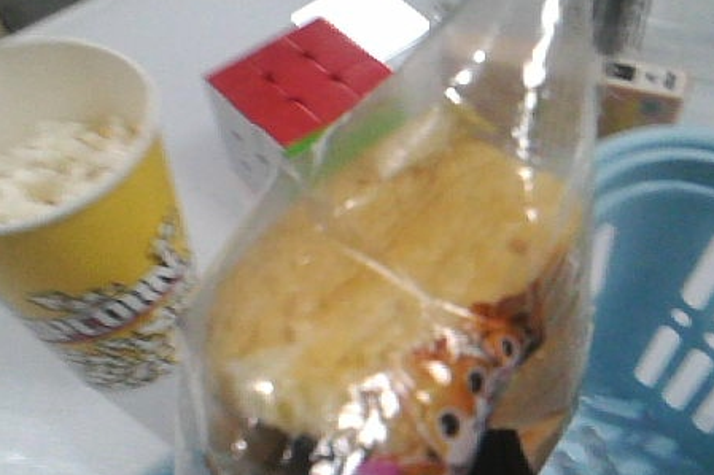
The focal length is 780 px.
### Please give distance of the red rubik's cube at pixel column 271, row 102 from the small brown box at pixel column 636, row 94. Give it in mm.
220

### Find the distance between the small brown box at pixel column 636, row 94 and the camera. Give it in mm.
474

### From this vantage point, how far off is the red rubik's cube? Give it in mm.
460

